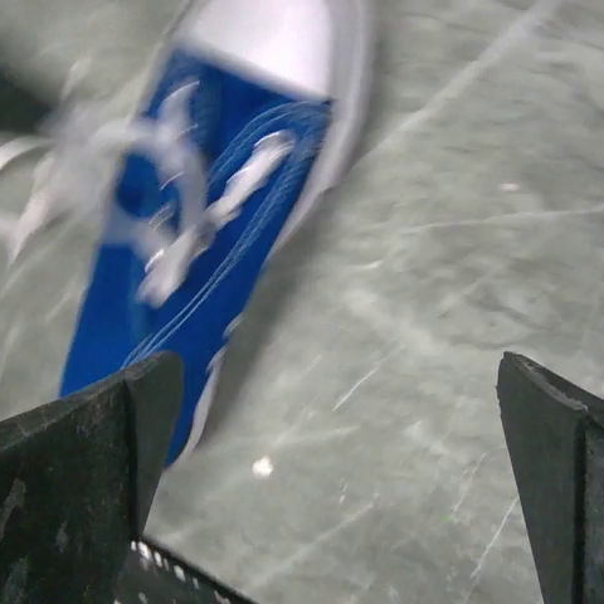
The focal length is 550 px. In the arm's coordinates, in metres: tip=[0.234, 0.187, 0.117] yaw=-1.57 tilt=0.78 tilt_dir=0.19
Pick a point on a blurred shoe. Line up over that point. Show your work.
Blurred shoe: pixel (137, 303)
Spot straight below the gripper: (392, 314)
Offset right in the image ≈ -0.103 m
Offset up in the image ≈ 0.009 m
Image right, in the arm's axes = (cos(yaw), sin(yaw)) = (cos(-1.57), sin(-1.57)) = (0.001, -1.000)
Image up, in the arm's axes = (-sin(yaw), cos(yaw)) = (1.000, 0.001)
Move = offset right × image right + offset up × image up = -0.103 × (0.001, -1.000) + 0.009 × (1.000, 0.001) = (0.009, 0.103) m
Target = tip + move = (0.234, 0.187) + (0.009, 0.103) = (0.243, 0.290) m
Length of the move = √(0.009² + 0.103²) = 0.103 m
Already lined up (within 0.02 m)? 0.103 ≥ 0.02, so no
